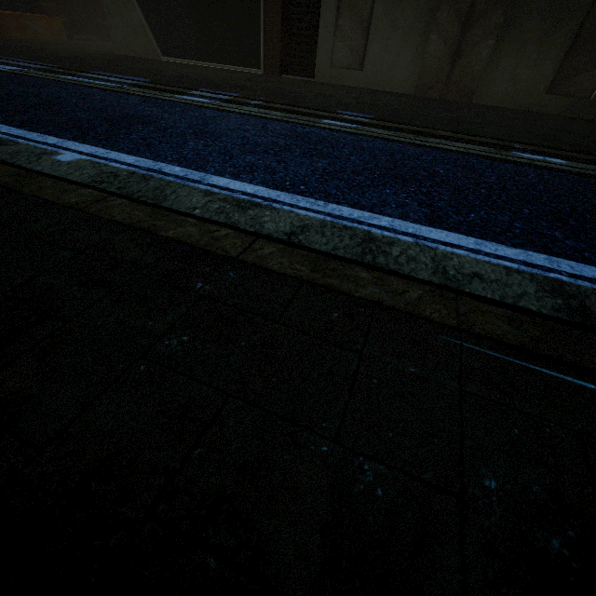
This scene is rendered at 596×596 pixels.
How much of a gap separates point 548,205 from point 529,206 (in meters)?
0.23

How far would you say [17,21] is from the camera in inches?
518

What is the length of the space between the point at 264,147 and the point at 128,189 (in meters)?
1.77

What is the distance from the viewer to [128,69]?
26.3ft

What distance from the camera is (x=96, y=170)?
8.75 ft

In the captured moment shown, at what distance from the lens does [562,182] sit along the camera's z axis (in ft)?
11.4

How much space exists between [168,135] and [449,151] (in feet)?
12.4

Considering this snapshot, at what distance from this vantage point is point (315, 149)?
373 centimetres

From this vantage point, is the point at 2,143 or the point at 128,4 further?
the point at 128,4

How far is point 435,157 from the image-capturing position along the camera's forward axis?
12.7 feet

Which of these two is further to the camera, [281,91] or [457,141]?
[281,91]

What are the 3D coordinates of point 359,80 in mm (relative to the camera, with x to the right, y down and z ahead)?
(1865, -6550, 8977)

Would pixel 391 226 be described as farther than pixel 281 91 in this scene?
No

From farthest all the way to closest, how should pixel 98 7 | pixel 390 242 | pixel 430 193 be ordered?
1. pixel 98 7
2. pixel 430 193
3. pixel 390 242

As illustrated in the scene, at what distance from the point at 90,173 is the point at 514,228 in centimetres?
364

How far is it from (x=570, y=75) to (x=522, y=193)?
24.4 ft

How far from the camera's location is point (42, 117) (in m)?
3.86

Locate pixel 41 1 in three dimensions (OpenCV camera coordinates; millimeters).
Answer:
(-11764, -13600, 13664)

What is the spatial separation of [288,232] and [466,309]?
1.23 meters

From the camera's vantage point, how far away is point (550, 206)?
9.43 feet

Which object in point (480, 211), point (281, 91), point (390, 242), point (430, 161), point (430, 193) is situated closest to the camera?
point (390, 242)

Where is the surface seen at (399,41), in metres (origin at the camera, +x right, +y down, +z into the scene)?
(2.78, -7.00, 8.12)

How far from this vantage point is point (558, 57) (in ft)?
23.7
